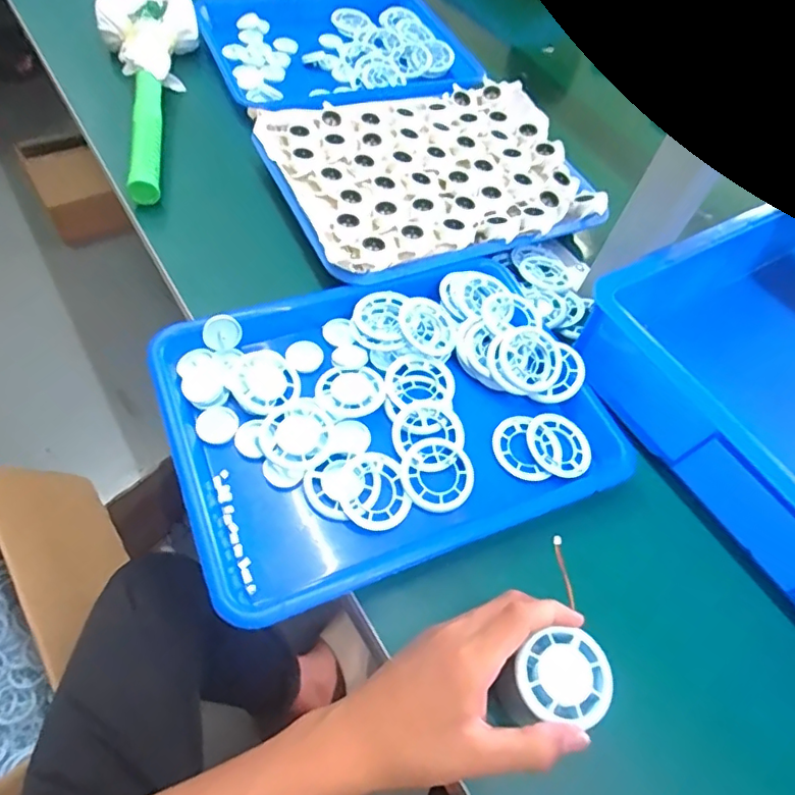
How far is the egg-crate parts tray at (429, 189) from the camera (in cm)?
62.2
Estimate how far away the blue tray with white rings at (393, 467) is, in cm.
46.5
